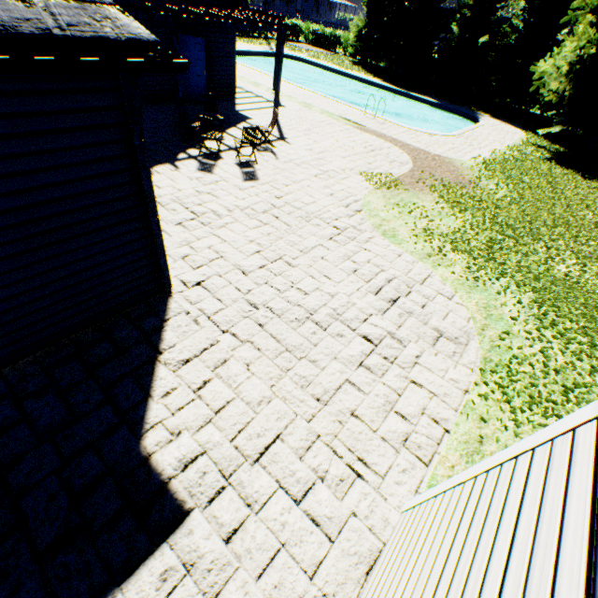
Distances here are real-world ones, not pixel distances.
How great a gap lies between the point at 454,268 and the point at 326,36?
41891mm

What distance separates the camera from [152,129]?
34.0 ft

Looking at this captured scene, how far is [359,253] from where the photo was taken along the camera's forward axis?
7098 mm

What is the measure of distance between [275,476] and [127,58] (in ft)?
15.5

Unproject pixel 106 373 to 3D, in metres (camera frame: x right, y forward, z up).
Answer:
(-2.64, 4.11, -1.02)

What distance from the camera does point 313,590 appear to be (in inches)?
115

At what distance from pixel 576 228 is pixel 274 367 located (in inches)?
464

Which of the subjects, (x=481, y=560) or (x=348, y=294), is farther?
(x=348, y=294)

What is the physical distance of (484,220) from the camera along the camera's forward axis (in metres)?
9.40

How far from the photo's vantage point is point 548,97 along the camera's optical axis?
18281 millimetres

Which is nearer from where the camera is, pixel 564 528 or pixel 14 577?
pixel 564 528

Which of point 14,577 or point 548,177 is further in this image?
point 548,177

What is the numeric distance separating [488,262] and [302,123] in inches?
407

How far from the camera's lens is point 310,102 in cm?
1670

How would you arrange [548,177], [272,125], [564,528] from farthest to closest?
[548,177], [272,125], [564,528]

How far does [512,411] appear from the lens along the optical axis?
4680mm

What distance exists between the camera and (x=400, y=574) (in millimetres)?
2492

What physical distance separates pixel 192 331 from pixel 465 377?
461 centimetres

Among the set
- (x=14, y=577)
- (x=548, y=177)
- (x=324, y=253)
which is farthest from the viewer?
(x=548, y=177)

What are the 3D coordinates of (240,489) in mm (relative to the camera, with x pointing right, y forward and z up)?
(-667, 3416, -2172)

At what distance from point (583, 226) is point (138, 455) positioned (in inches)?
557

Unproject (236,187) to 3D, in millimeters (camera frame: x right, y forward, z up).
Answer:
(-1750, 8422, 3145)

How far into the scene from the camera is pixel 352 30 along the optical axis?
97.8ft
